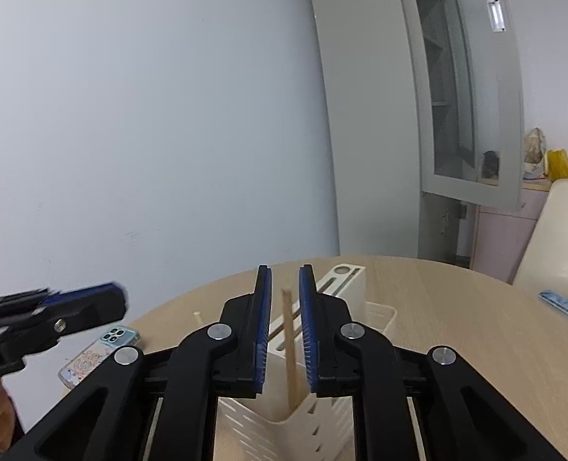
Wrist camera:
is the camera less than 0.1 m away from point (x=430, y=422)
yes
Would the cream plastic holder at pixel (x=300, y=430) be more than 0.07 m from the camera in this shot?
yes
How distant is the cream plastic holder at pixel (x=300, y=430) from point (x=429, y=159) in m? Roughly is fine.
1.01
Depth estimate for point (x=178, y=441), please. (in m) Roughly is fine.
0.05
